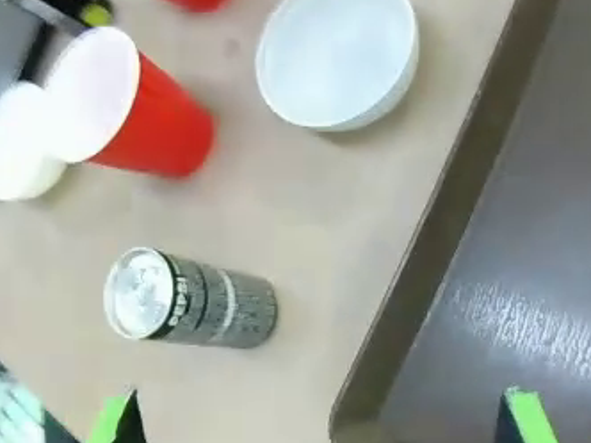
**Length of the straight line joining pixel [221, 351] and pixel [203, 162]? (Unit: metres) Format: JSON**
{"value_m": 0.148}

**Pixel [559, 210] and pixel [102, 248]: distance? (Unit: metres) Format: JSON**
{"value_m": 0.375}

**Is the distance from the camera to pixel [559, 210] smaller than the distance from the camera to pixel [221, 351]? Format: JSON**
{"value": true}

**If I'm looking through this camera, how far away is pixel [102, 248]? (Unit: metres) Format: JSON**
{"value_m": 0.544}

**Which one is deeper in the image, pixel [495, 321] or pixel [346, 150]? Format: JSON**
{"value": "pixel [346, 150]"}

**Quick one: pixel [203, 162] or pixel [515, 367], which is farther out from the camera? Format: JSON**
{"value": "pixel [203, 162]"}

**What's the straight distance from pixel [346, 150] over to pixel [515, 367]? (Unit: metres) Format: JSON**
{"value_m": 0.185}

